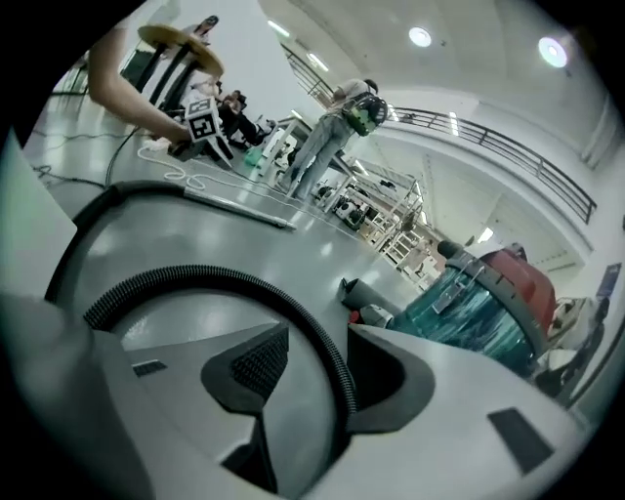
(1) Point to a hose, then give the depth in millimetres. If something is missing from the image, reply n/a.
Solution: (195, 279), 215 millimeters
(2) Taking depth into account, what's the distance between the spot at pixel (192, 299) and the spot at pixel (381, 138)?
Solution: ~4759 millimeters
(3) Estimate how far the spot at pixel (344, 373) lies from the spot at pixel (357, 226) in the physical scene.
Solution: ~2998 millimeters
